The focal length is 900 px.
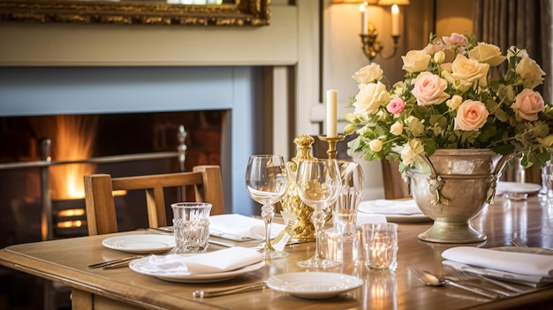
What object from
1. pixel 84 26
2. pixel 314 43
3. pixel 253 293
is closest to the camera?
pixel 253 293

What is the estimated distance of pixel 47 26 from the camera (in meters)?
3.66

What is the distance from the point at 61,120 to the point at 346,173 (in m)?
2.28

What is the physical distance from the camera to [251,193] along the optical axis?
2074 millimetres

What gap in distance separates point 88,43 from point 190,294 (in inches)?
92.3

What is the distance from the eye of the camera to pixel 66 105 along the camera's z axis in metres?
3.87

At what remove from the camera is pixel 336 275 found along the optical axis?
1663 mm

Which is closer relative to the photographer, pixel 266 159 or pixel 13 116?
pixel 266 159

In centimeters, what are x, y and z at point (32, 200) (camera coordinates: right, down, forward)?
(-108, 20, 397)

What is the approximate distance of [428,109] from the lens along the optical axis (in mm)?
2137

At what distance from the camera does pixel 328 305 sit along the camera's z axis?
5.10 ft

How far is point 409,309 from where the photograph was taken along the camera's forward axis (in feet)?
5.01

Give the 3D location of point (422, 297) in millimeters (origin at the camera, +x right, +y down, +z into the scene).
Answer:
(262, 255, 1616)

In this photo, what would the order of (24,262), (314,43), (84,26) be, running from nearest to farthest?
(24,262)
(84,26)
(314,43)

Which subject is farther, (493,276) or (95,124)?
(95,124)

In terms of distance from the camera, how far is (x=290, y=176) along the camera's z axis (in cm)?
218

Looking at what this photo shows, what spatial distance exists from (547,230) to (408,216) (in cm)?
37

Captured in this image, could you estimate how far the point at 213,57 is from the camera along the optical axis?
4109 mm

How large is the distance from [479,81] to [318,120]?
2361mm

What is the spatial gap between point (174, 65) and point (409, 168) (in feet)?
6.69

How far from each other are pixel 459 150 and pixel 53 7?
2097mm

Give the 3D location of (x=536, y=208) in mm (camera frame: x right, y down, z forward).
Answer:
(775, 161, 2684)
